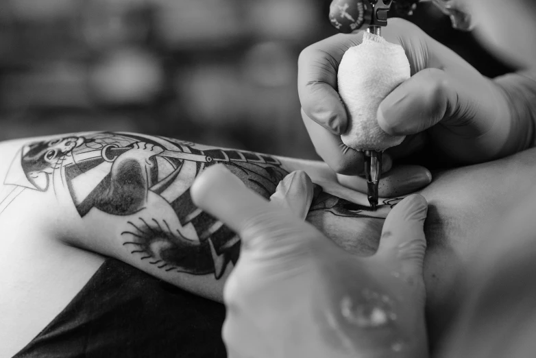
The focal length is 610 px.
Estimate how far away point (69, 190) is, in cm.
40.4
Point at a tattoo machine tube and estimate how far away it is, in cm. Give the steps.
Location: (367, 98)
Opposite edges: (372, 209), (373, 27)
Size in pixels = sqrt((373 - 372)**2 + (209 - 27)**2) = 182 px
Physical size ~ 11.0 cm
Depth = focal length * physical size / size in pixels = 610 * 11.0 / 182 = 36.9 cm
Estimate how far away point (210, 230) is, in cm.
39.4
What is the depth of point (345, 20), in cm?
41.0
